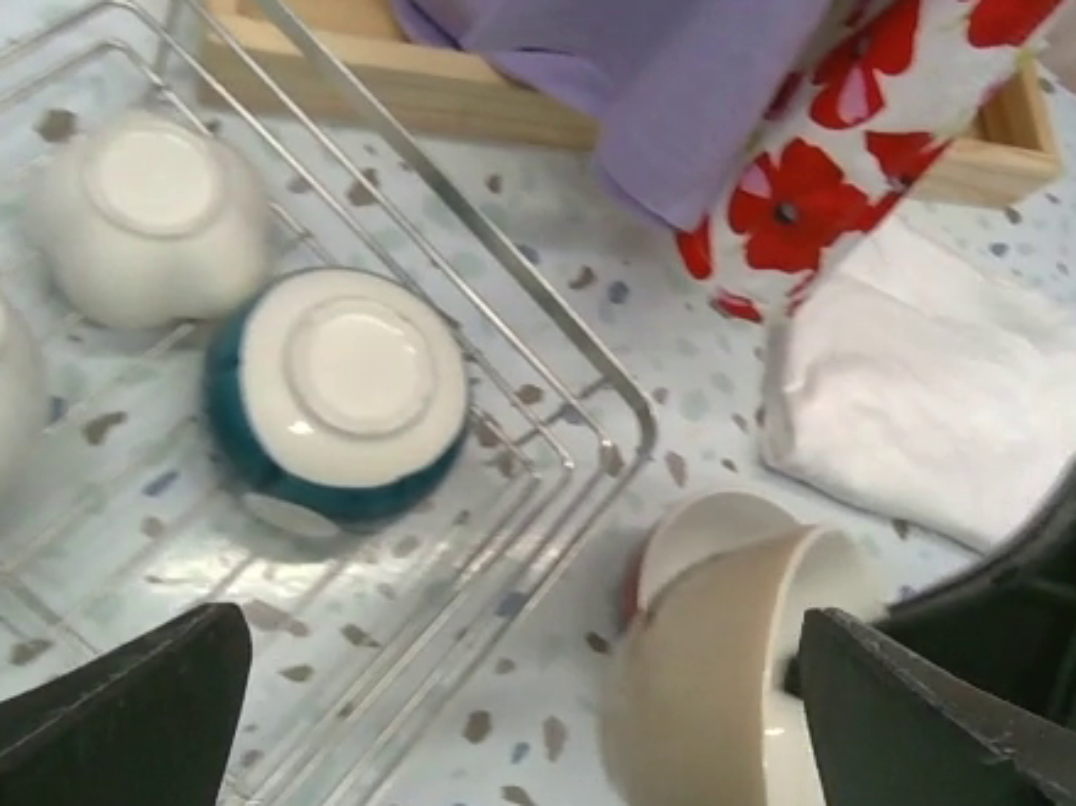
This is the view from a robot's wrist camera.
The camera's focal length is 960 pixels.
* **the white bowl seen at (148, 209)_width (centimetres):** 8.9
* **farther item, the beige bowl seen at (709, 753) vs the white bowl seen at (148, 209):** white bowl
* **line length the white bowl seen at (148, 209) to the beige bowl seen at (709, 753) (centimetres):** 29.6
